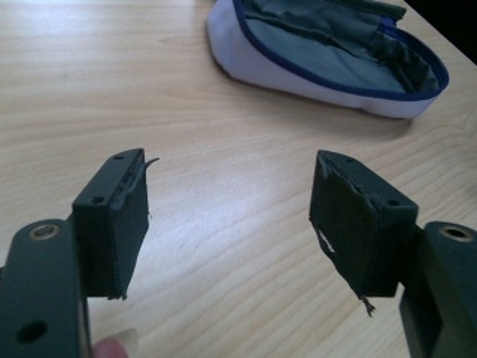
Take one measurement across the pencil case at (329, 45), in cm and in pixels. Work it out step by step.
True size ≈ 22.4 cm
Opposite edges: (207, 17), (448, 74)
Size in pixels = √((448 − 207)² + (74 − 17)²) = 248 px
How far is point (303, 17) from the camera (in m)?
0.326
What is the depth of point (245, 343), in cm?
15.5
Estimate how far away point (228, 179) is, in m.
0.205
